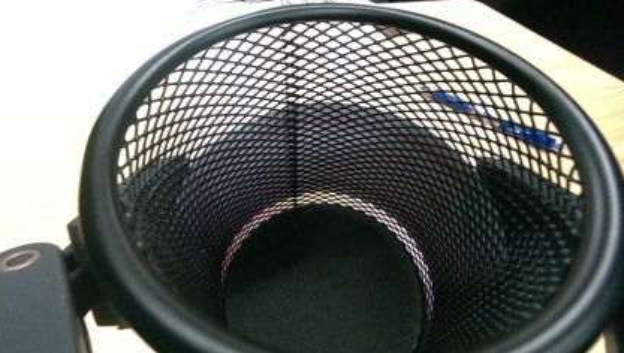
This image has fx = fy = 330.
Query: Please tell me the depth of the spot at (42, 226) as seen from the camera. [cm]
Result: 20.4 centimeters
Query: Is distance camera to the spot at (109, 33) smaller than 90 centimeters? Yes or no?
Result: yes
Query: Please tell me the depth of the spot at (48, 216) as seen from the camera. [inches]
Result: 8.3 inches
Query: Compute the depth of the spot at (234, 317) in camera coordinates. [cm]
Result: 14.3 centimeters
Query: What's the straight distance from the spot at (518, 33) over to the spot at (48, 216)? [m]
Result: 0.622 meters
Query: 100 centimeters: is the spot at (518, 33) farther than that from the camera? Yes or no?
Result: no
